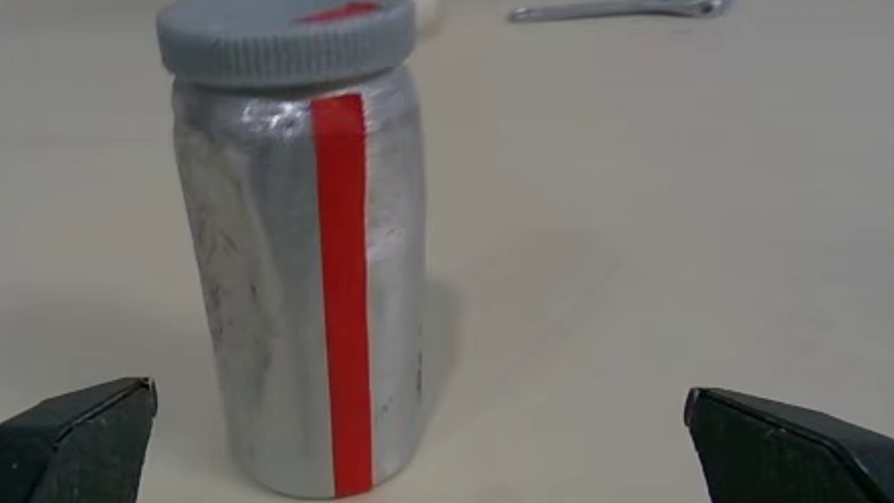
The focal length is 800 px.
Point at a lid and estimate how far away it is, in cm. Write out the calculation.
Position in the image: (277, 33)
Edge pixels: (158, 33), (414, 33)
Span in pixels = 414 − 158 = 256 px
Physical span ≈ 5.0 cm
Depth = focal length × physical span ÷ span in pixels = 800 × 5.0 ÷ 256 = 15.6 cm
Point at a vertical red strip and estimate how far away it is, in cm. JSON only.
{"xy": [336, 116], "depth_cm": 15.2}
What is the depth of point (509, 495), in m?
0.197
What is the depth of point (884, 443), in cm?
7.5
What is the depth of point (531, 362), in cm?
23.8
